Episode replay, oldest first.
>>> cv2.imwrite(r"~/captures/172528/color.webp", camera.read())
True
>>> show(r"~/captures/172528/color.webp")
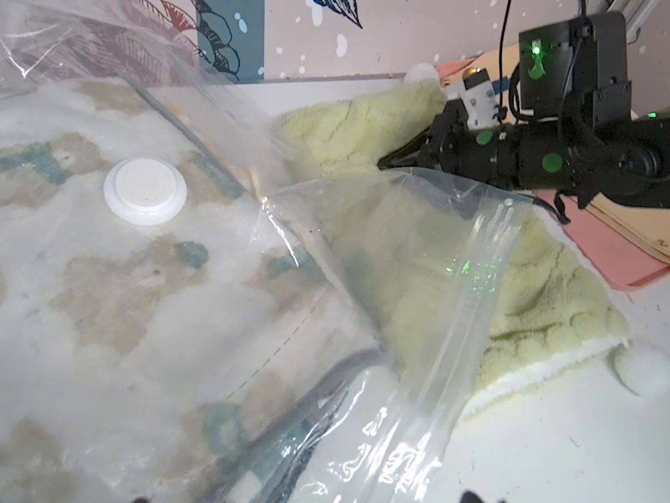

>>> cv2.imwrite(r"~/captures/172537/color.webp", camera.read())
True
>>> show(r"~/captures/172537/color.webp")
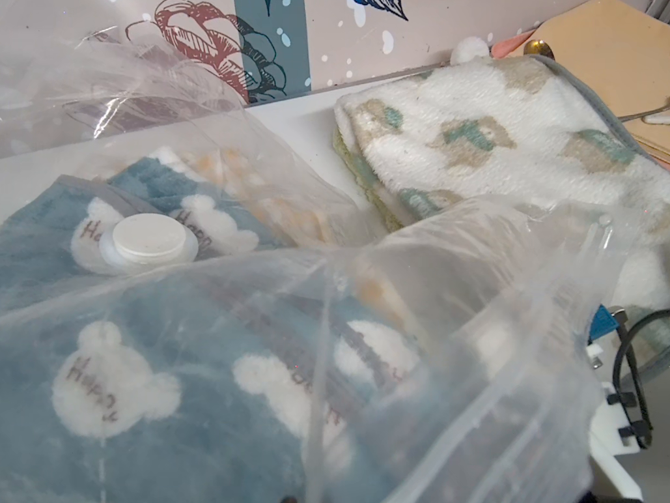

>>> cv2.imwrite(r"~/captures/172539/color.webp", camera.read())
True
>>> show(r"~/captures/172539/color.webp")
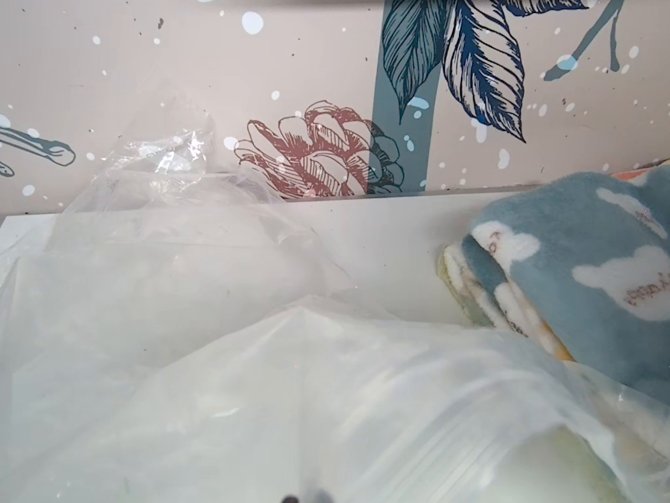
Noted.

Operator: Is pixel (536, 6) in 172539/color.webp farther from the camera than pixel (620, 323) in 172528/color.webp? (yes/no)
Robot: Yes
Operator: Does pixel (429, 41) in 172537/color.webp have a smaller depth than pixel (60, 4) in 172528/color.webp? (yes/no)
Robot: No
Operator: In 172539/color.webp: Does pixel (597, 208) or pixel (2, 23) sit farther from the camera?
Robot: Pixel (2, 23)
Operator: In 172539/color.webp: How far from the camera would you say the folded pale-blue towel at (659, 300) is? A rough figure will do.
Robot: 34 cm
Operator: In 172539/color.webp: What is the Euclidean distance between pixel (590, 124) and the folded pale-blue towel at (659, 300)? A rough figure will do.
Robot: 40 cm
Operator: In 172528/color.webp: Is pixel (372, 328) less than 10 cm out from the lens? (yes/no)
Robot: No
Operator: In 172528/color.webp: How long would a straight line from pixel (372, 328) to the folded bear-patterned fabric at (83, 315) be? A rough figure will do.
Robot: 17 cm
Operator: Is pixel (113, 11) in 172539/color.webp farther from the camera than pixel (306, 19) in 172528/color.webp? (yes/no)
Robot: No
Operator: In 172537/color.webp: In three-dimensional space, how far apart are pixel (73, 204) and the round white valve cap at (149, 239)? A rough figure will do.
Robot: 7 cm
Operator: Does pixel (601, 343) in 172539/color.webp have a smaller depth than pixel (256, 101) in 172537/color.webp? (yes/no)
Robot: Yes
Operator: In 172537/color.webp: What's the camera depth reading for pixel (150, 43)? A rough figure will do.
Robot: 49 cm
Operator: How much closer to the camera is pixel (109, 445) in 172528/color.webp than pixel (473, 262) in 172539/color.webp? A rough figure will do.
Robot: 23 cm
